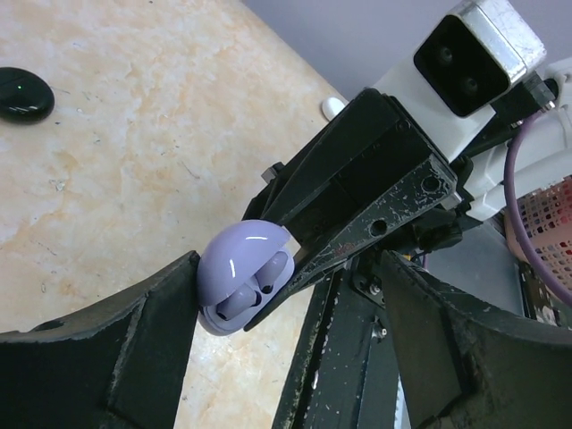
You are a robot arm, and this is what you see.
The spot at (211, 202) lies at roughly 37cm from the camera.
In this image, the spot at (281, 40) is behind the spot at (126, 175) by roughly 27cm.
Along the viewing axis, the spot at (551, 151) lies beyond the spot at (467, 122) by 10cm.
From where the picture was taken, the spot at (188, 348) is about 13cm away.
